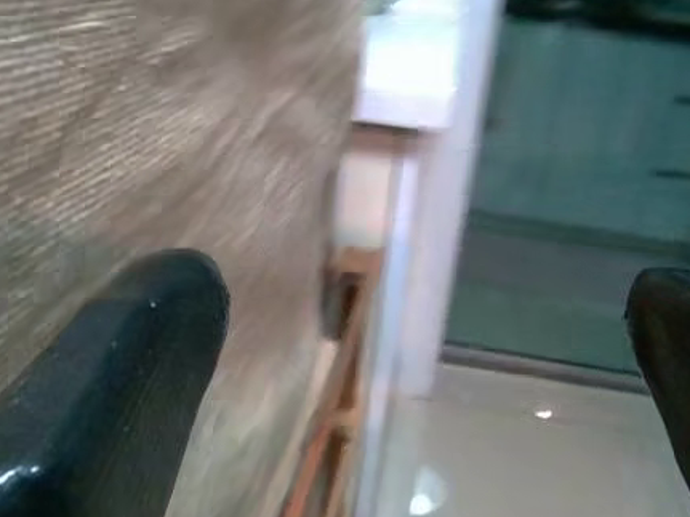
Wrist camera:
1. Estimate the camera's range to the surface at [117, 431]. Give it in metres. Digits only.
0.067
2. Next: the surface at [157, 476] or the surface at [396, 266], which is closer to the camera?
surface at [157, 476]
3. What distance is there between the surface at [117, 431] and the surface at [24, 252] (metres)? Digits only.
0.044
4. If I drew a straight line from the surface at [157, 144] to the surface at [52, 0], how long would it be (metres)? Digits only.
0.036
5. Estimate depth: the surface at [157, 144]. Give it in metres. Digits only.
0.124
6. For my depth test, please say which of the surface at [52, 0] and the surface at [130, 450] is the farther object.
surface at [52, 0]
7. Between the surface at [157, 476] and the surface at [396, 266], what's the distance (metres)? Digits only.
0.546
8. How far from the camera would you say the surface at [24, 252] is (metres)? Digits only.
0.099
